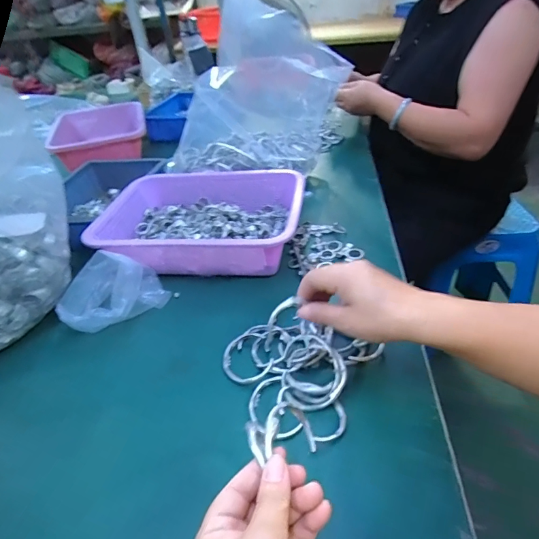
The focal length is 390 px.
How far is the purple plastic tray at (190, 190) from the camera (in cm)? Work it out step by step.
Endpoints: (85, 229), (297, 228)
Real size ≈ 34.1 cm
Size in the image = √((297 − 85)² + (229 − 228)²) = 212 px
Distance = focal length × real size ÷ size in the image = 390 × 34.1 ÷ 212 = 62.7 cm
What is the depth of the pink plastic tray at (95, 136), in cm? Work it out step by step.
Endpoints: (46, 147), (145, 126)
Real size ≈ 26.1 cm
Size in the image = √((145 − 46)² + (147 − 126)²) = 101 px
Distance = focal length × real size ÷ size in the image = 390 × 26.1 ÷ 101 = 100.8 cm
